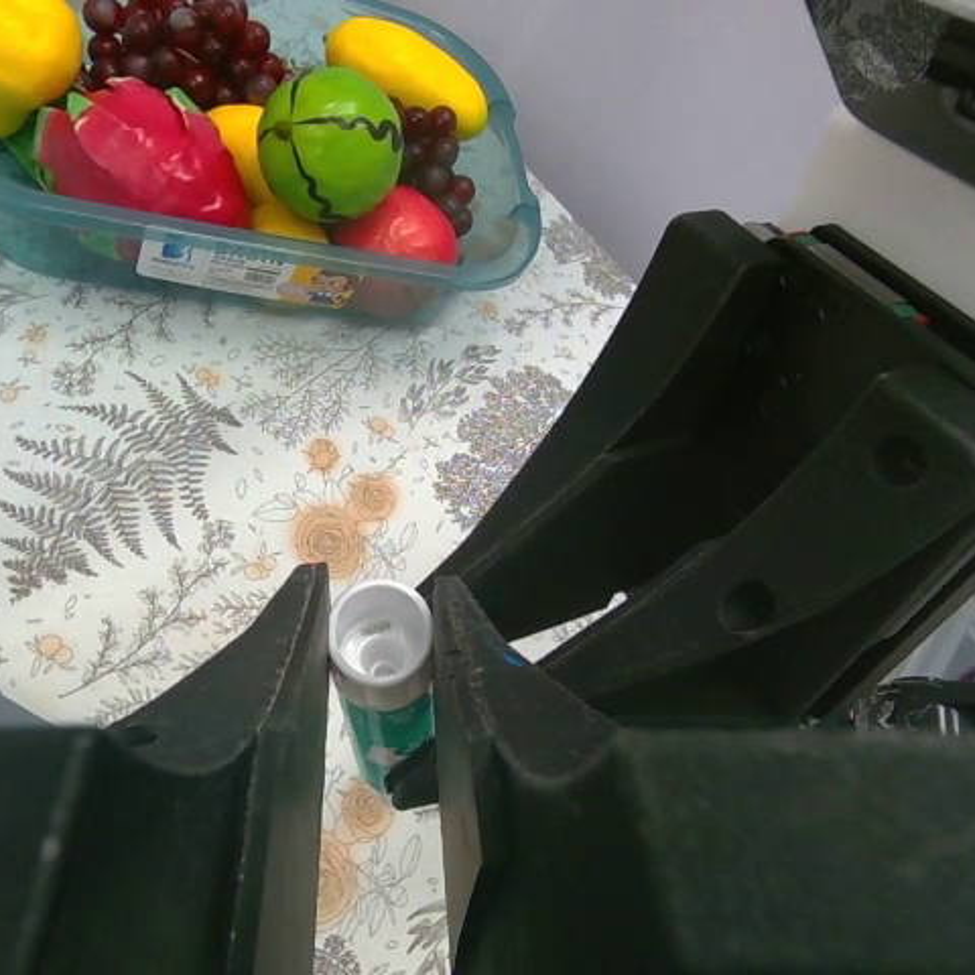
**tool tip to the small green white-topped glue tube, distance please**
1.3 cm.

